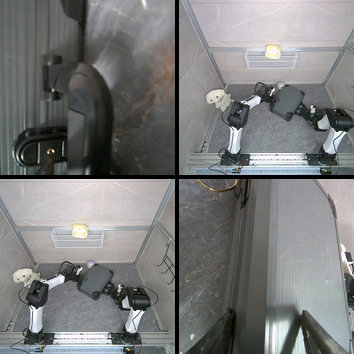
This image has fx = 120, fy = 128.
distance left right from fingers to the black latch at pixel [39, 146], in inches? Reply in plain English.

It's 1.3 in left.

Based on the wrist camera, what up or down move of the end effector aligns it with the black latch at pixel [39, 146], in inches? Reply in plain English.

Looks like 0.2 in up.

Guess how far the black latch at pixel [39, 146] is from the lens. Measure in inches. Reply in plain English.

Roughly 3.9 in.

